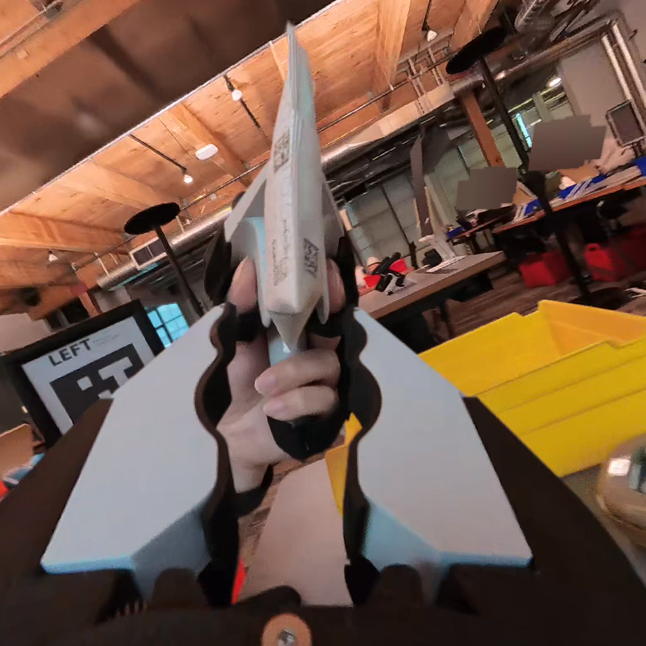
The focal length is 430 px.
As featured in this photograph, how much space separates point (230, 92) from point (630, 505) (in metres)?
5.623

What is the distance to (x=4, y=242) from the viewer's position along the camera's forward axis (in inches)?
186.35

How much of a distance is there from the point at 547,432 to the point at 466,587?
0.354 meters

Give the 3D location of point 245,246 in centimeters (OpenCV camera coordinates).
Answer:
(-3.9, -3.7, 21.1)

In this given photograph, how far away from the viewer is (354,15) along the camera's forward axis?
485.5 cm

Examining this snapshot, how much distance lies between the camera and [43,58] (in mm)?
2672

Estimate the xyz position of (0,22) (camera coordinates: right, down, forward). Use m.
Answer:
(-2.027, -1.865, 2.651)

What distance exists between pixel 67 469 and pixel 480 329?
54.3 cm

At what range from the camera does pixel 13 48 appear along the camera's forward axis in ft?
8.680

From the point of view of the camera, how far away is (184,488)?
70 mm

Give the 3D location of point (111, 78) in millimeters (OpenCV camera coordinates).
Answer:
(-1332, -1516, 2684)

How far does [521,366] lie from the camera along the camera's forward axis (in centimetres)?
55.2

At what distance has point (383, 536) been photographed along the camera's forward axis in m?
0.069

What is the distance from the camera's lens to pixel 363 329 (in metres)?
0.117

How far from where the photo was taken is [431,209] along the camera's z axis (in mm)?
2111
